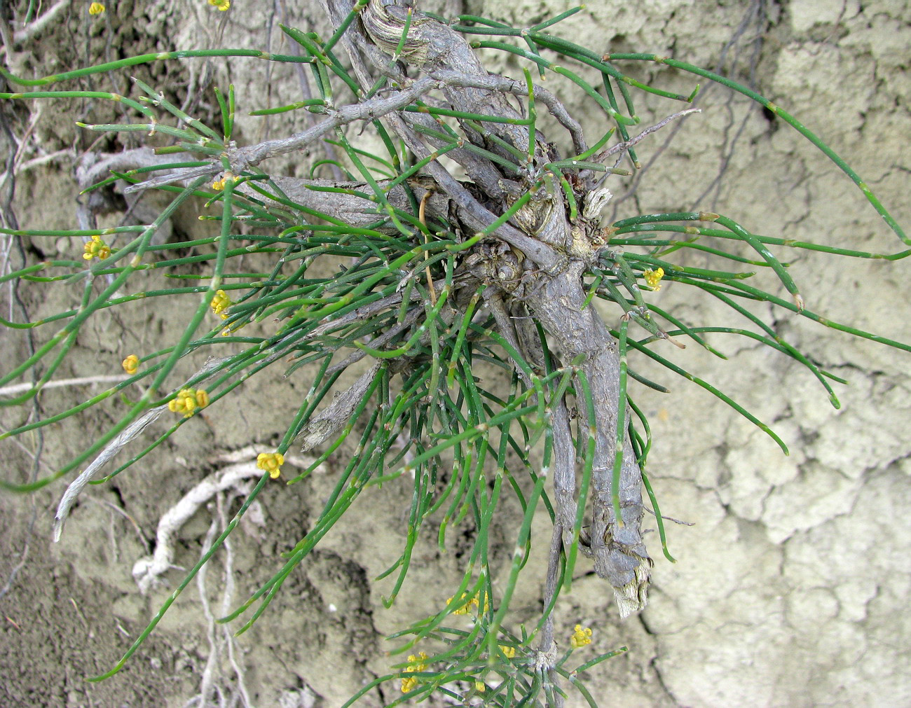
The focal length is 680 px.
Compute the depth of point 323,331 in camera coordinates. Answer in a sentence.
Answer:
In this image, the depth of point 323,331 is roughly 7.7 inches.
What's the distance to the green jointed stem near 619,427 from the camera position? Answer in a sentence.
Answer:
Looking through the camera, the green jointed stem near 619,427 is about 6.4 inches away.
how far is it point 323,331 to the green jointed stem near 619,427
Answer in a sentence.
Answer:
The actual distance between point 323,331 and the green jointed stem near 619,427 is close to 3.4 inches.
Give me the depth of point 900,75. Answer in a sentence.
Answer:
From the viewpoint of this photo, point 900,75 is 9.2 inches away.
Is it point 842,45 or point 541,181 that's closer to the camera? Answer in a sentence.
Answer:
Of point 842,45 and point 541,181, the shallower in depth is point 541,181.
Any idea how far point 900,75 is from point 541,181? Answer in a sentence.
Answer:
Measured in 3D, the distance from point 900,75 to point 541,181 is 5.9 inches.
